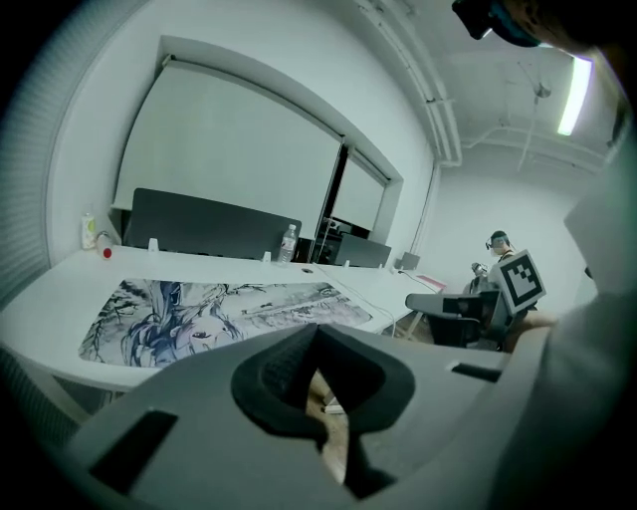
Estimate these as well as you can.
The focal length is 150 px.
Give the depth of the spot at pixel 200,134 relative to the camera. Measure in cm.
Roughly 51.6 centimetres.
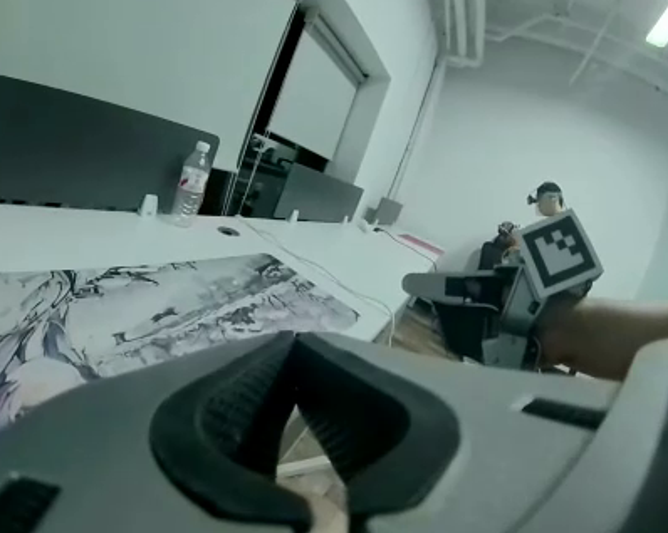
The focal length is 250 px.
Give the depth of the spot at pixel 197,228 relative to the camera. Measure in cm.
Roughly 61.3 centimetres.
